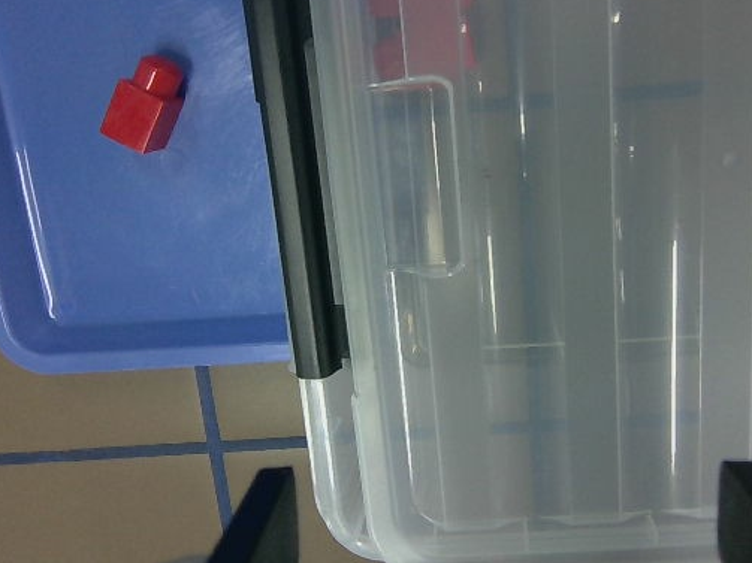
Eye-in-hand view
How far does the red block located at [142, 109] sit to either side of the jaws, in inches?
Approximately 8.0 in left.
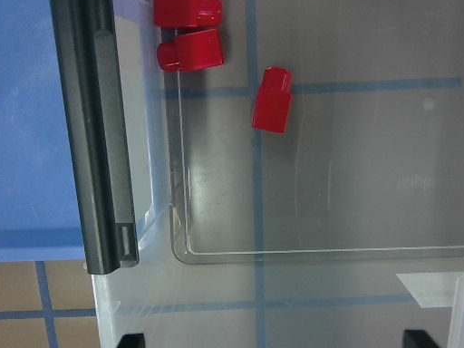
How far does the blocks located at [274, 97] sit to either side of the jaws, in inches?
Approximately 0.7 in right.
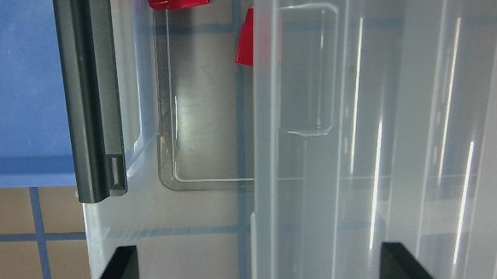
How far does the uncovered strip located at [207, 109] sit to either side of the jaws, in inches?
Approximately 1.4 in left.
